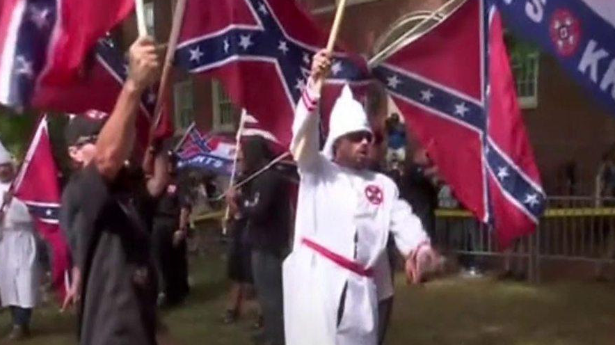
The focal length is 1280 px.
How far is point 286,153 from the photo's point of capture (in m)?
9.00

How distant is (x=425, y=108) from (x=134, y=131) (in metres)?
2.86

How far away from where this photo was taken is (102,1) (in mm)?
5163

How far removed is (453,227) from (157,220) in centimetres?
396

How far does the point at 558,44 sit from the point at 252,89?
9.96 ft

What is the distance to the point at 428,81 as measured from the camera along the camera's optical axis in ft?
24.1

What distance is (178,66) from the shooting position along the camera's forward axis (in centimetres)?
766

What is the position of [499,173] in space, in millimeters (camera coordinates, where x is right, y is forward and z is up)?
(1022, 6847, -6)

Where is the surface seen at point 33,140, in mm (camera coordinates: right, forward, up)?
(-2211, 10362, 261)

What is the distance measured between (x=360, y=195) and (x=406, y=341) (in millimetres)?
5062

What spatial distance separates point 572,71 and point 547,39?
26 cm

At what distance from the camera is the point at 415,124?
24.0 feet

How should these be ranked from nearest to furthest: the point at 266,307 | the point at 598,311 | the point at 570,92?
the point at 266,307, the point at 598,311, the point at 570,92

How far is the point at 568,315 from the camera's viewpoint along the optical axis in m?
12.0

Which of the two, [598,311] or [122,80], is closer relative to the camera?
[122,80]

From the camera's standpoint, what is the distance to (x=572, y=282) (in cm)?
1407

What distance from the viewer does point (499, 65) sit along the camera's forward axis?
7025mm

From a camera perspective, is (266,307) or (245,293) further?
(245,293)

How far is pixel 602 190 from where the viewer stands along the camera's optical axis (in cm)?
1474

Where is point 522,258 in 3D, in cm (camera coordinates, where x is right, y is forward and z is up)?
(245, 1463, -98)

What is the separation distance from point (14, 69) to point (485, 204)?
2.88 metres

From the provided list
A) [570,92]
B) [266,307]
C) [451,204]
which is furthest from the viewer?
[570,92]
